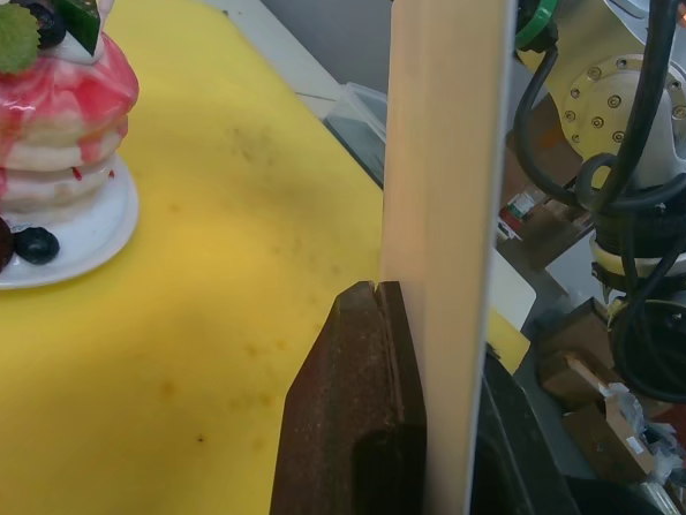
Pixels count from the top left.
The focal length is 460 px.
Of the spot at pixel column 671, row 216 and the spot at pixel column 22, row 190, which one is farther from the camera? the spot at pixel column 671, row 216
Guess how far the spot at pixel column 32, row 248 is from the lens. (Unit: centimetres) ~15.9 cm
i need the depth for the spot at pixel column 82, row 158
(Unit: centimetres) ~16.2 cm
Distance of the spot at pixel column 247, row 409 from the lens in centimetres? ~18.8 cm
